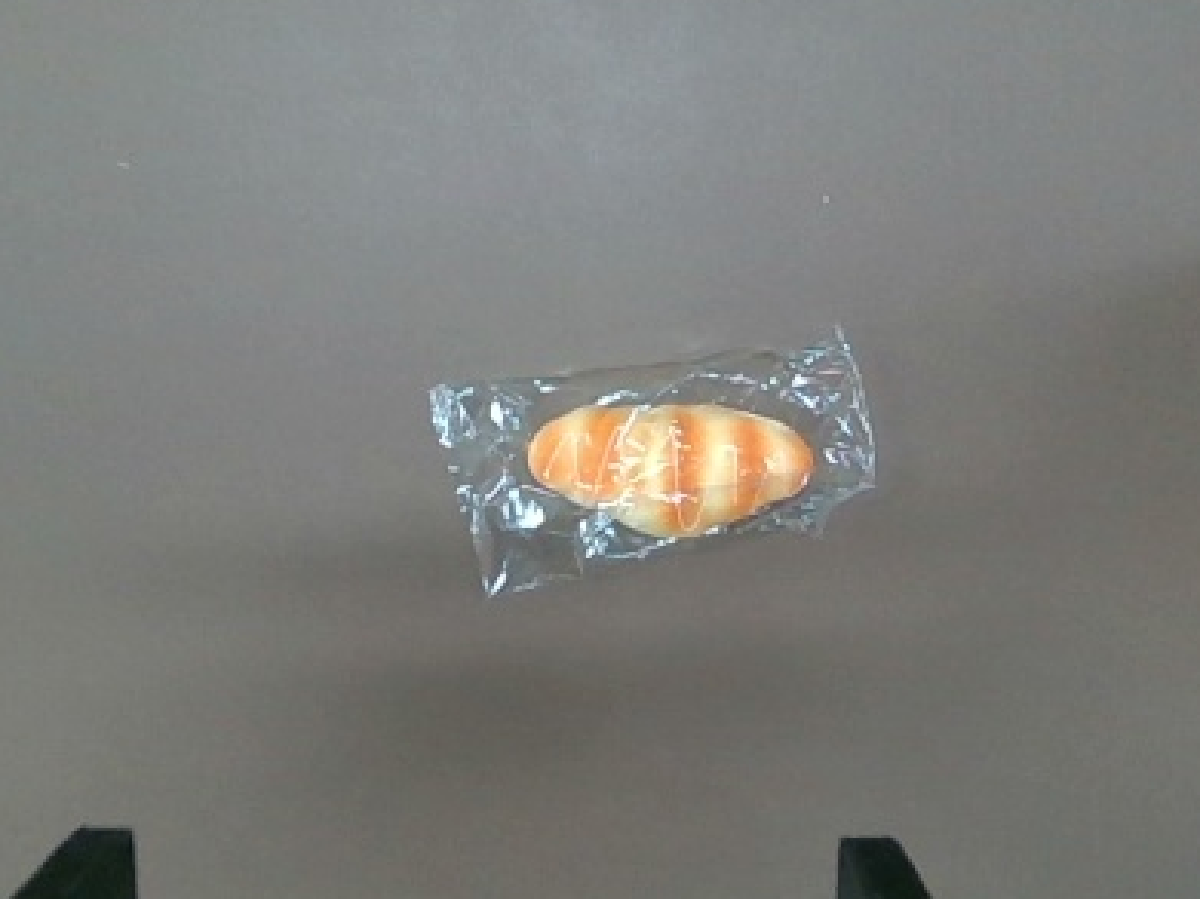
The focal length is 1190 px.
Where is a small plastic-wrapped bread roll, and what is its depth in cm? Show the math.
Position in the image: (676, 470)
Opposite edges: (532, 472), (811, 472)
Apparent span = 811 − 532 = 279 px
Actual span ≈ 13.2 cm
Distance = focal length × actual span / apparent span = 1190 × 13.2 / 279 = 56.3 cm
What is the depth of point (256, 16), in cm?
54.6
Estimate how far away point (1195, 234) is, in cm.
55.9
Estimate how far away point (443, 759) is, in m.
0.588
